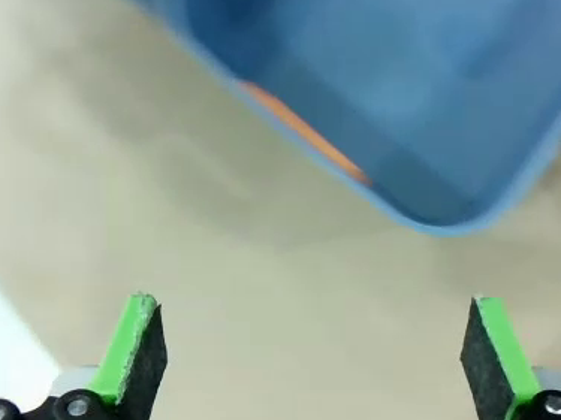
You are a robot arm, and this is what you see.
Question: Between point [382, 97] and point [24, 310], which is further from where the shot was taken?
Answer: Point [24, 310].

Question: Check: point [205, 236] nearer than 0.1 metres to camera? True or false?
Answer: False.

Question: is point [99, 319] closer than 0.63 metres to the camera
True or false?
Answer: True.

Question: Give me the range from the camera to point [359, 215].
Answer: 0.334 metres.

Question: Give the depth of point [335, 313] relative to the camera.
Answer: 0.333 metres.

